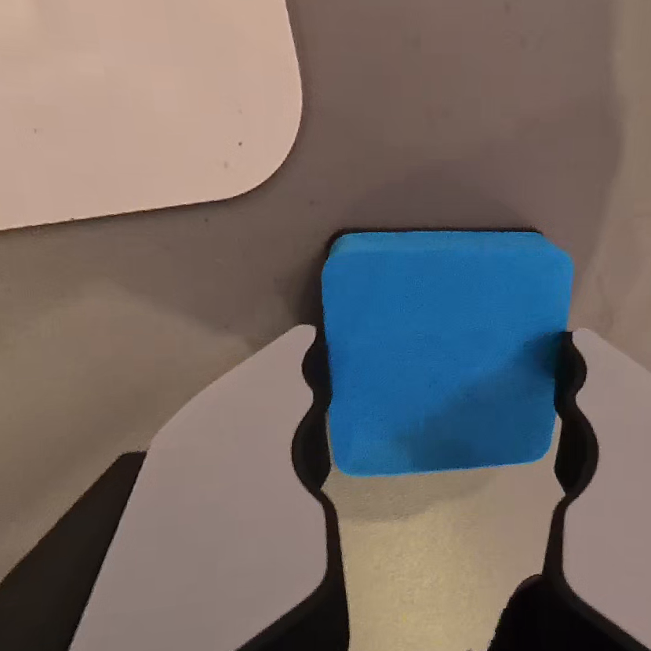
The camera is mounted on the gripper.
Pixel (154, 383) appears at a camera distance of 153 millimetres.
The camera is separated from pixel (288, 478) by 88 millimetres.
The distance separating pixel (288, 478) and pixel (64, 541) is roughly 27 millimetres.
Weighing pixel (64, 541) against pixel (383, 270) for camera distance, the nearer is pixel (64, 541).
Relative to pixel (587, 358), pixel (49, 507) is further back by 57 millimetres.
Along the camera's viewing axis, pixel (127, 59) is 129 millimetres out.
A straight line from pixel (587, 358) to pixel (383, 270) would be 42 millimetres long.
